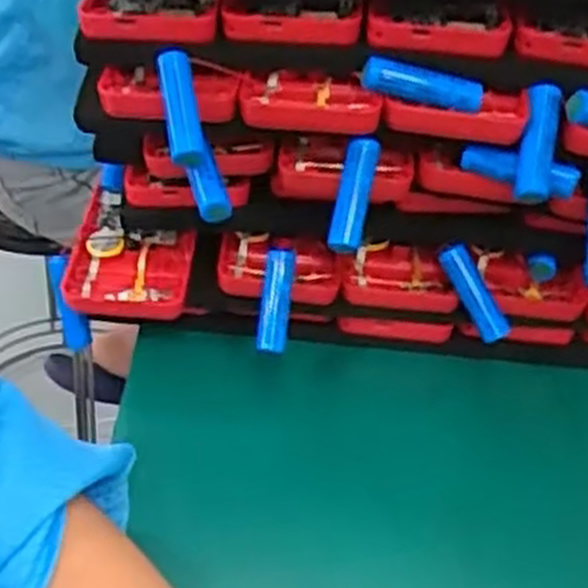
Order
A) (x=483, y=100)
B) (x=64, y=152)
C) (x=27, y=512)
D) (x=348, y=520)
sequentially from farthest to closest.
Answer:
(x=64, y=152) → (x=348, y=520) → (x=483, y=100) → (x=27, y=512)

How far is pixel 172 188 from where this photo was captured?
0.456 metres

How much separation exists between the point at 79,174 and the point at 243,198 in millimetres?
500

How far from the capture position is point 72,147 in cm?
88.7

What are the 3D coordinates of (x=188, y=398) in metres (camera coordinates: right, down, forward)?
(-0.053, 0.052, 0.460)

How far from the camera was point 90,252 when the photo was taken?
484 millimetres

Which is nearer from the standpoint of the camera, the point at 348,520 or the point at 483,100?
the point at 483,100

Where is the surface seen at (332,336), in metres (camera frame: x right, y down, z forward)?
(0.021, 0.023, 0.510)

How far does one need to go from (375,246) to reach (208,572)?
18.8 cm

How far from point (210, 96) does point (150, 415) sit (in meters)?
0.153

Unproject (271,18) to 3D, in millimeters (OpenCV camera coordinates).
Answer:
(-10, -121, 407)

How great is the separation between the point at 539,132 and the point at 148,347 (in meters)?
0.226

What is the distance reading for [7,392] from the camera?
36.3 centimetres

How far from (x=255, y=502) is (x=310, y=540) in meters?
0.033

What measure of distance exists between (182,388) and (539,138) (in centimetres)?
20.7

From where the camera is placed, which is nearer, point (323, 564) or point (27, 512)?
point (27, 512)

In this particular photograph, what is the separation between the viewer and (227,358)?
496mm

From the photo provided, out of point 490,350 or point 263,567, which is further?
point 490,350

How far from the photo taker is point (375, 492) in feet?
1.532

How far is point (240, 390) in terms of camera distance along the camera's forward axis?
473 millimetres

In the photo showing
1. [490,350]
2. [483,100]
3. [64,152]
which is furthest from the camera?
[64,152]

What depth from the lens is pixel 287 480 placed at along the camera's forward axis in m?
0.458

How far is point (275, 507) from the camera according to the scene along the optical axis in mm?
452
